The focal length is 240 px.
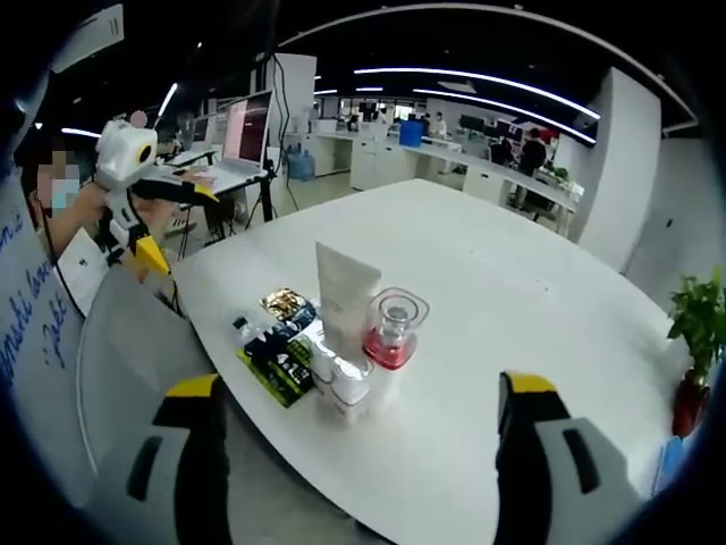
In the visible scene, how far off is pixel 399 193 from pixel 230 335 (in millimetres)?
791

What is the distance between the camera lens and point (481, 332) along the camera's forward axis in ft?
1.146

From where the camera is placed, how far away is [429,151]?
2369mm

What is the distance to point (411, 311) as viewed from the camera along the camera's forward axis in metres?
0.162

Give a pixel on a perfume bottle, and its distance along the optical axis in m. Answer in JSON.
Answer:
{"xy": [391, 328], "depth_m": 0.163}

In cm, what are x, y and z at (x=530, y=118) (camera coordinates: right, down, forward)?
(376.5, -339.5, 347.3)

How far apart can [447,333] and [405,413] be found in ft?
0.499

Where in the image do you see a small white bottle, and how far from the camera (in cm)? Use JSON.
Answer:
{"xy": [346, 385], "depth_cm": 17.5}

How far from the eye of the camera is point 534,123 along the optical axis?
3.454 m

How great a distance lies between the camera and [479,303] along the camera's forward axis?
40.7 cm

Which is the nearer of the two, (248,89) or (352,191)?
(352,191)

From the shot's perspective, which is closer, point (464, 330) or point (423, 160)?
point (464, 330)

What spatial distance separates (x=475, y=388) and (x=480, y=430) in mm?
63

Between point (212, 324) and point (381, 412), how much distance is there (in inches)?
11.26

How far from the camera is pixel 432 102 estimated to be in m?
4.431

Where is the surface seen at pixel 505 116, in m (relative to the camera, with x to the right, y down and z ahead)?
(3.261, -3.503, 3.814)

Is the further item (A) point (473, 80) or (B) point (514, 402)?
(A) point (473, 80)

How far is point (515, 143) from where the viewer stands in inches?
126.70

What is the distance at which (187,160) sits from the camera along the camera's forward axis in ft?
3.245

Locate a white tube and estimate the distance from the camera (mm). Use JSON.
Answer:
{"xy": [344, 295], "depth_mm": 181}
